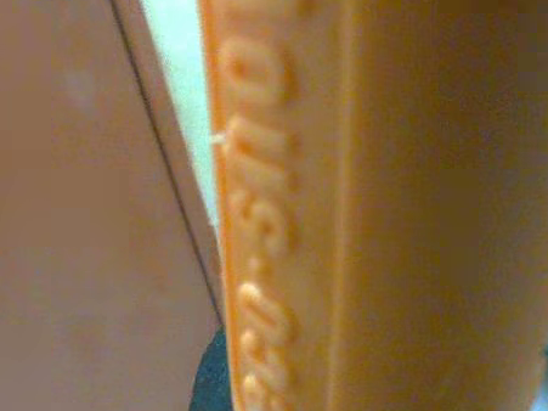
Less than 0.089 m from the camera: is that where pixel x=222, y=191 is? -> Yes.
Is pixel x=128, y=123 nearer the camera than pixel x=326, y=24 is? -> No.
For this image, determine the depth of pixel x=259, y=384. Report lengths in m. Digits only. -> 0.066
Is it more than 0.5 m from the camera to pixel x=192, y=264? -> Yes.
Camera-to-pixel x=508, y=135 range in m? Digits only. -> 0.044
depth from camera for pixel x=342, y=52
Report lengths in m. Digits only. -> 0.045
Kindly provide the distance between pixel x=192, y=264 and pixel x=259, y=384. Report lengths in m. Digits only. -> 0.853
